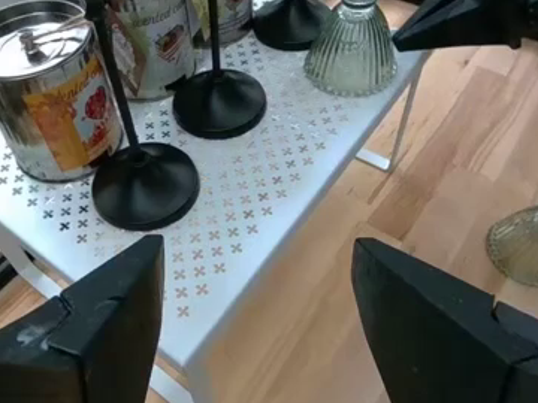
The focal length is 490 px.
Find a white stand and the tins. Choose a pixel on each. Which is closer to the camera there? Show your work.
White stand: at (256, 194), depth ≈ 30.7 cm
Tins: at (33, 87), depth ≈ 26.6 cm
Compare the depths: 26.6 < 30.7
Closer: tins
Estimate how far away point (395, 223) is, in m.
0.467
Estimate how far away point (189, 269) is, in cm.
27.7
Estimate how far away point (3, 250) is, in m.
0.422
